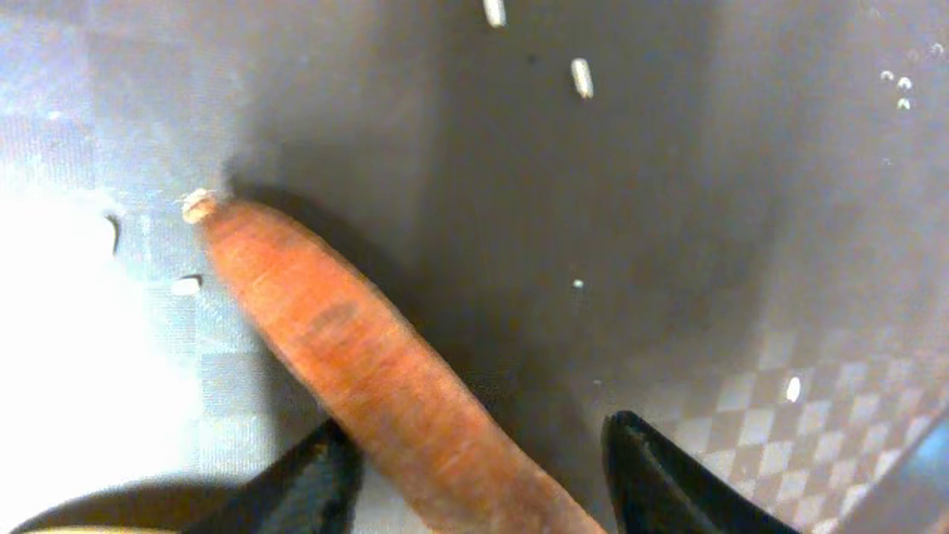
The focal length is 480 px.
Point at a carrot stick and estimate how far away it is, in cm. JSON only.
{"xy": [387, 386], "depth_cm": 7.9}
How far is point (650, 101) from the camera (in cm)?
10.0
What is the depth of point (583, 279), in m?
0.106
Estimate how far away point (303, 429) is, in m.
0.092
